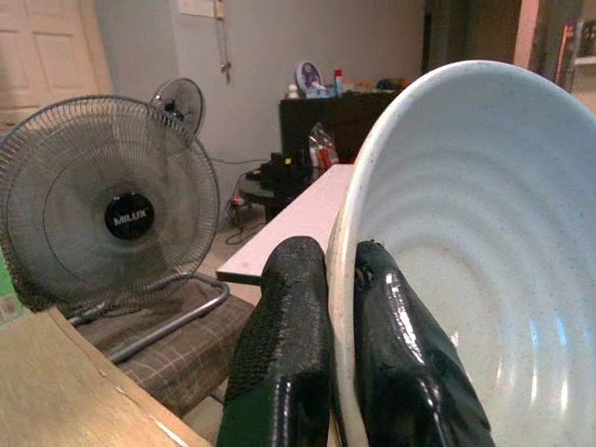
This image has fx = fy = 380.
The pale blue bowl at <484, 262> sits 14.2cm from the camera.
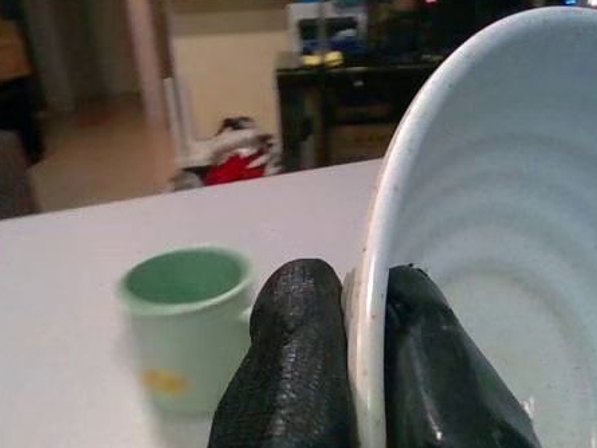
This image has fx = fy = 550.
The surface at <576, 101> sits 12.5cm from the camera.
